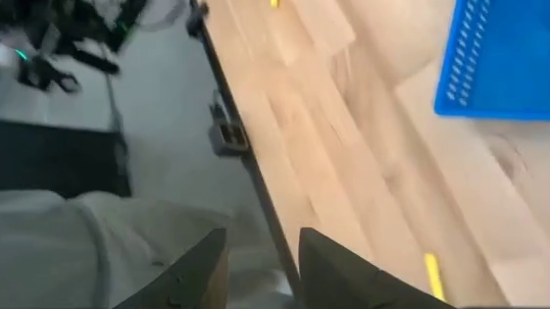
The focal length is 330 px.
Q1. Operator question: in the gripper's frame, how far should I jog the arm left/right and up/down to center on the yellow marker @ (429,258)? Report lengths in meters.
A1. Go 0.177 m right and 0.122 m down.

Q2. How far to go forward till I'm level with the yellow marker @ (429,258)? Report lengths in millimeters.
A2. Estimated 177 mm.

